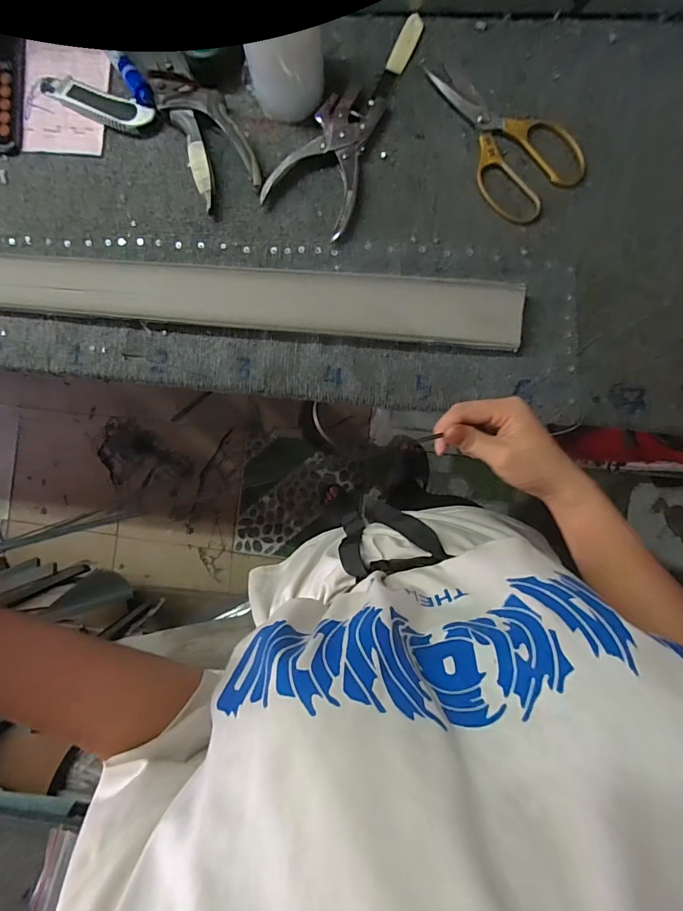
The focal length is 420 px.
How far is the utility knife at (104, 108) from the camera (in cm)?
47.4
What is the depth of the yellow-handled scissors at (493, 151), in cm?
44.3
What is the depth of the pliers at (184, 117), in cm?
46.2
